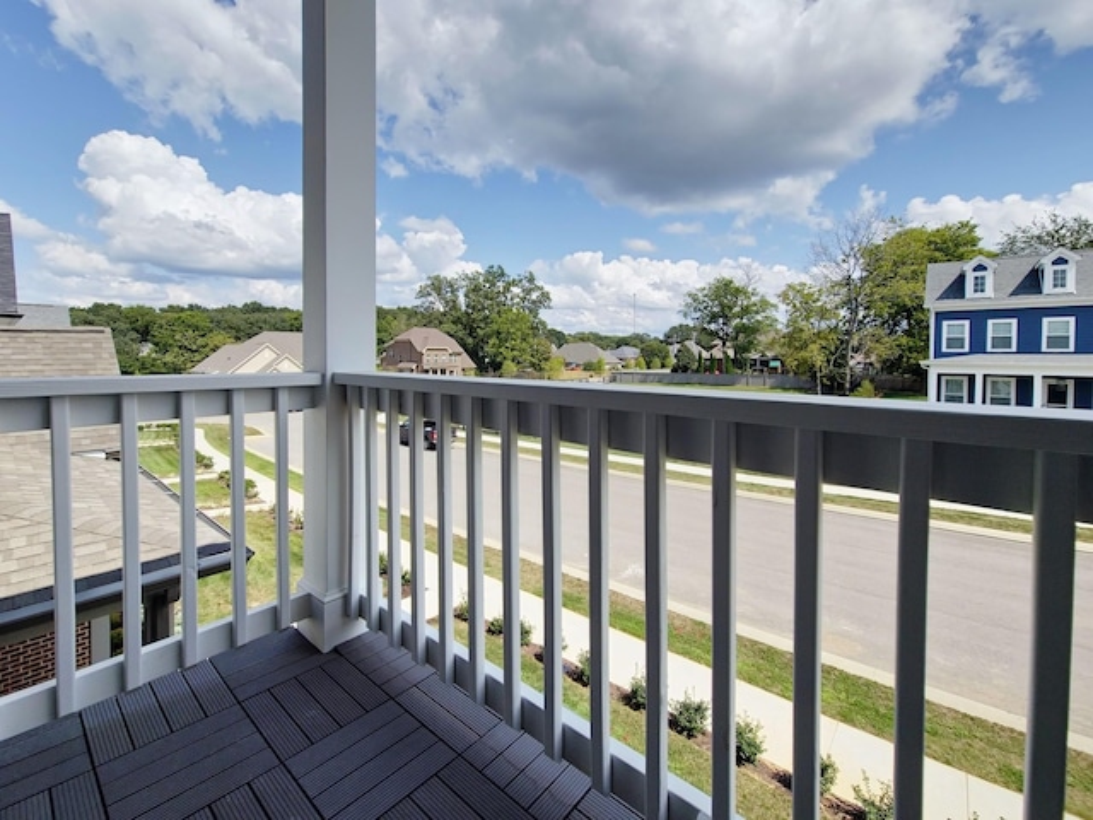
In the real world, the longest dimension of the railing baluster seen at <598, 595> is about 80.0 centimeters.
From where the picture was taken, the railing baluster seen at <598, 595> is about 141.7 centimeters away.
